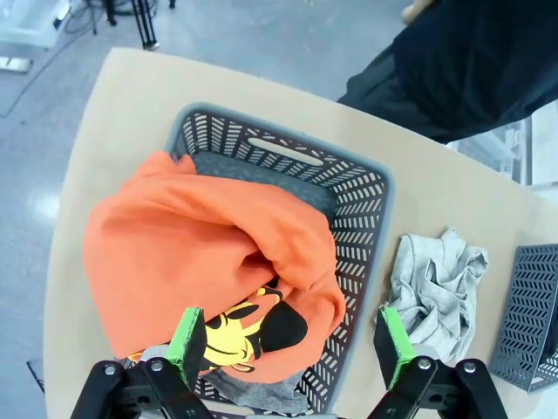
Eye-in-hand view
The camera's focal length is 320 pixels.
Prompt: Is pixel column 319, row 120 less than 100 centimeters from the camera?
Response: yes

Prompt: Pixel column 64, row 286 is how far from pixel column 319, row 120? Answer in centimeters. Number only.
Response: 42.0

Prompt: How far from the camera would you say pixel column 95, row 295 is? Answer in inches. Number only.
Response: 7.4

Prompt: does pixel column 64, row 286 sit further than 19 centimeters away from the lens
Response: yes

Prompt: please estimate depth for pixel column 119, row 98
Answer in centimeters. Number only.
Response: 36.9

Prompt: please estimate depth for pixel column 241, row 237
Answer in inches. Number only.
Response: 8.7

